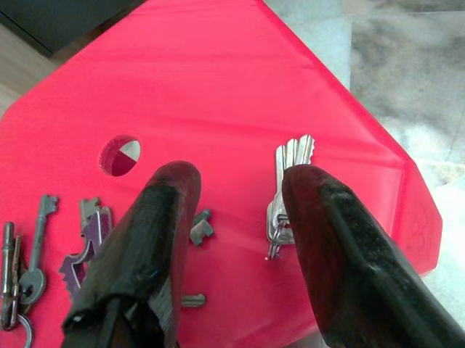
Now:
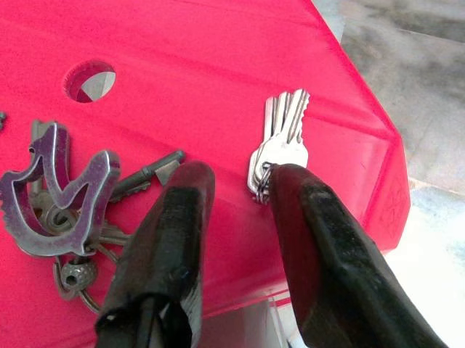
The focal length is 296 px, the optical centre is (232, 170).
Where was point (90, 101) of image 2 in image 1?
[125, 173]
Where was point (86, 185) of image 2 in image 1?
hidden
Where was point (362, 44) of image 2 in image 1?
[375, 37]
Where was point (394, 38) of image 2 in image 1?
[407, 23]
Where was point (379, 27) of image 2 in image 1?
[389, 17]
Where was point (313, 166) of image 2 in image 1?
hidden
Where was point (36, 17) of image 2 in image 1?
[69, 106]
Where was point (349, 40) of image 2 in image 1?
[359, 36]
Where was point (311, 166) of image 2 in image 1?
hidden
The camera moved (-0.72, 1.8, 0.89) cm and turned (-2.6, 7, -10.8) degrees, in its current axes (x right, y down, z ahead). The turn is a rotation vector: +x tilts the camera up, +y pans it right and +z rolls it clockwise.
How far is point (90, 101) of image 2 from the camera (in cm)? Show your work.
Match in image 1: (125, 173)
Lens distortion: small
Corrected for the turn = (125, 173) rotated by (2.6, -7, 10.8) degrees = (85, 135)
Disparity in y = 135 − 101 = 34 px
Pixels from centre = 135 − 170 = -35 px
Depth = (focal length × move down − pixels from centre × move ahead) ÷ disparity = (296 × 1.8 − (-35) × 0.89) ÷ 34 = (532.8 − (-31.15)) ÷ 34 = 563.95 ÷ 34 = 16.6 cm
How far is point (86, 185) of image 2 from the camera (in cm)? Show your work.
Match in image 1: hidden, so can't triangulate
Depth ≈ 10.2 cm
